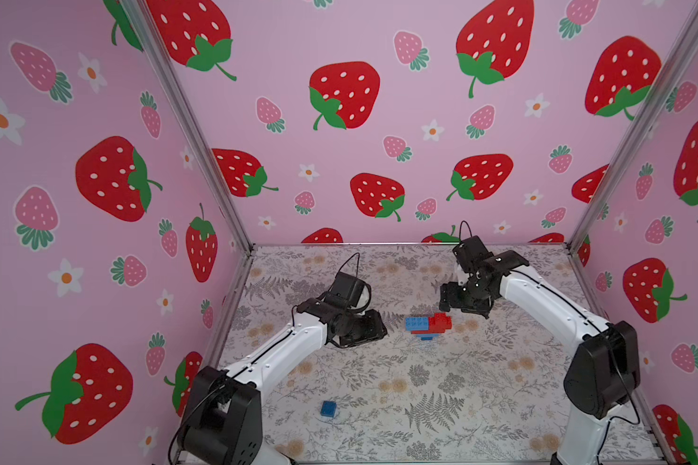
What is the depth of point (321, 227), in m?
1.24
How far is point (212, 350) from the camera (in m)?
1.02
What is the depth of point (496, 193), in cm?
110.7
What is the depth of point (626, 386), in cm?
51.7
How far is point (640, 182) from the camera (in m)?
0.95
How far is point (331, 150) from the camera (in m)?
0.98
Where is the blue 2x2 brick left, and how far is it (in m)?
(328, 408), 0.858 m
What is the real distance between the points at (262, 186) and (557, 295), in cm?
91.4
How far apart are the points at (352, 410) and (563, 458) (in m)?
0.48
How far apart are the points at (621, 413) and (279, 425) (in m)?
0.85
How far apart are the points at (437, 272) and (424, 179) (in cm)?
30.5
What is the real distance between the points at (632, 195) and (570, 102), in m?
0.31
